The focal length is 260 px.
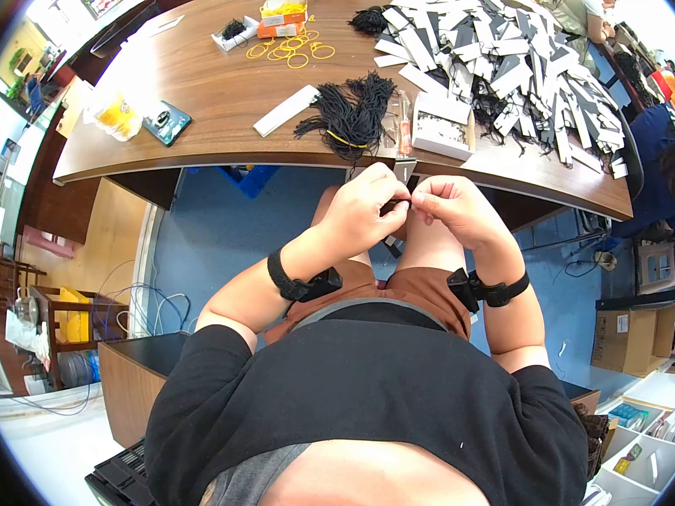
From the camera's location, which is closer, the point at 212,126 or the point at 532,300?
the point at 532,300

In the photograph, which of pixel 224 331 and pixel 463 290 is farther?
pixel 463 290

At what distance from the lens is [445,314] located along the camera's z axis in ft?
1.523

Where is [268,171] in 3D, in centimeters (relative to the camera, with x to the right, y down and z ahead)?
(-31.2, -36.2, 110.8)

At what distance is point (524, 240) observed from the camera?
41.09 inches

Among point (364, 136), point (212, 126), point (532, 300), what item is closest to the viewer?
point (532, 300)

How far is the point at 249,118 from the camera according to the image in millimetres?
401

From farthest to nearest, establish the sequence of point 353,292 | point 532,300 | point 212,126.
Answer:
point 353,292 → point 212,126 → point 532,300

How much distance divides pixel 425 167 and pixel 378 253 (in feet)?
2.424

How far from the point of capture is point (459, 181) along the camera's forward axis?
273 millimetres

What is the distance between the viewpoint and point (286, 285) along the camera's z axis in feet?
1.026

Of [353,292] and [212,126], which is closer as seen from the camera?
[212,126]

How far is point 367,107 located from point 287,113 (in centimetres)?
13.5

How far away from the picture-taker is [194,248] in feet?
3.759

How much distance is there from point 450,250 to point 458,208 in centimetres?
27.7

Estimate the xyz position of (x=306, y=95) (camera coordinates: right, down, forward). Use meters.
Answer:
(-0.057, -0.271, 0.390)

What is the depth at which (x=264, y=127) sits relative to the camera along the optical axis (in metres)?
0.386

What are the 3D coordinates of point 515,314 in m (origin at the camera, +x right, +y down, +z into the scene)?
(0.241, 0.085, 0.287)

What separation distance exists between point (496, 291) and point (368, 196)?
0.207 m

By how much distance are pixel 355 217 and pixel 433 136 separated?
0.229 meters

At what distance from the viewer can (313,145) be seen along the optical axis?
382mm

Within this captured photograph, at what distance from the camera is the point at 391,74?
1.312ft

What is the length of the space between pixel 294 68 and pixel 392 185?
358 mm
